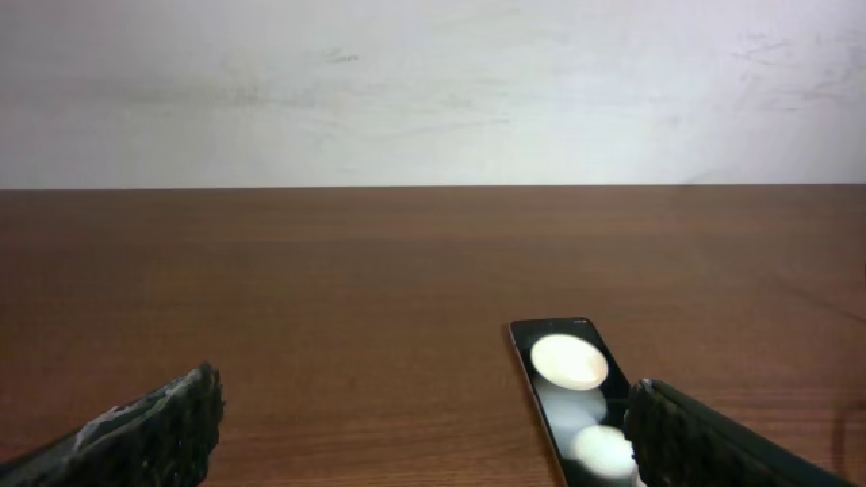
Input: Is the tool tip left of the phone at x=575, y=379? (Y/N)
Output: Y.
Input: By how much should the gripper move forward to bring its tips level with the phone at x=575, y=379? No need to be exact.
Output: ~167 millimetres.
